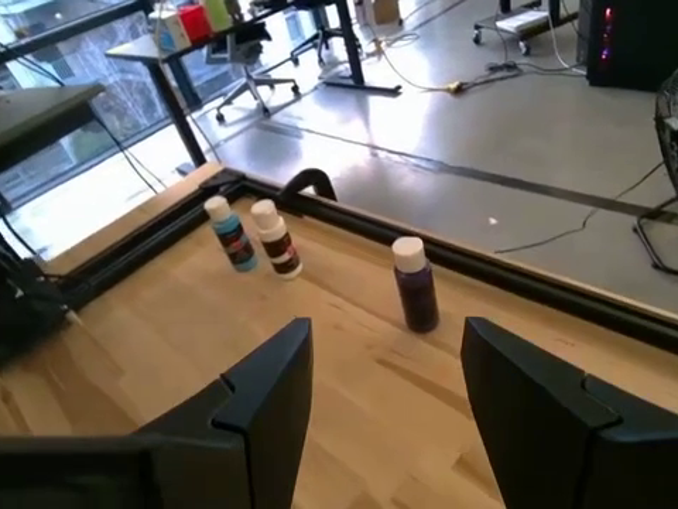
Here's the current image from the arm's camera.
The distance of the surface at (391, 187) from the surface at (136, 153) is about 2.14 m.
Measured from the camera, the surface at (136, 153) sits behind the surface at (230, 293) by 2.83 m.
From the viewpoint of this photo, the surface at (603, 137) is 2.14 m away.
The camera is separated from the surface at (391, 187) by 2.26 m.
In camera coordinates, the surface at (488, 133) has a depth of 2.43 m.
